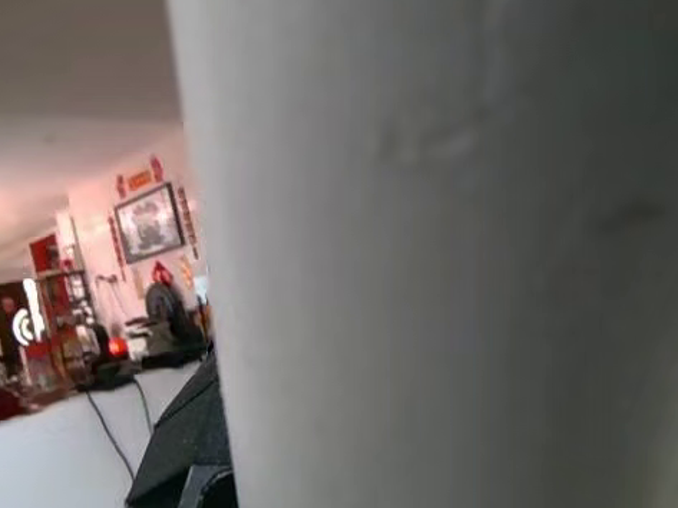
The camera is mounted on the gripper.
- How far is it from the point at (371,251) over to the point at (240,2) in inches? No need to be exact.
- approximately 1 inch
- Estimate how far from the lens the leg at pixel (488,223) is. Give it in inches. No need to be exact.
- approximately 2 inches
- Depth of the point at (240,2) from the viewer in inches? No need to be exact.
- approximately 2 inches
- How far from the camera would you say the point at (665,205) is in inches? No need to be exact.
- approximately 2 inches
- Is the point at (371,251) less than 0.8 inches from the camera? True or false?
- false
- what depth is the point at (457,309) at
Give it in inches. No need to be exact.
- approximately 2 inches
